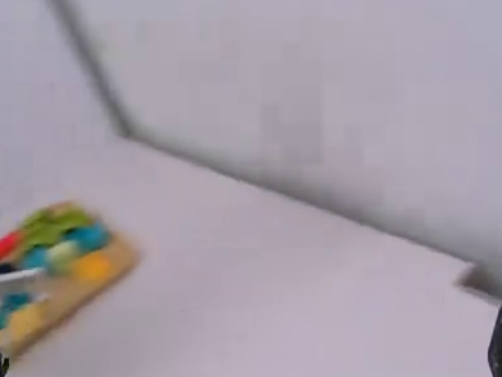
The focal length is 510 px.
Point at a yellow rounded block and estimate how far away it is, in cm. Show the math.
Location: (92, 267)
Edges: (75, 277), (107, 260)
Apparent span = √((107 - 75)² + (277 - 260)²) = 36 px
True span ≈ 4.1 cm
Distance = focal length · true span / apparent span = 510 · 4.1 / 36 = 58.1 cm
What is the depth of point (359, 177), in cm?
52.1
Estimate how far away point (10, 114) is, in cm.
86.6
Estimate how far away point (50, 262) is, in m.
0.62
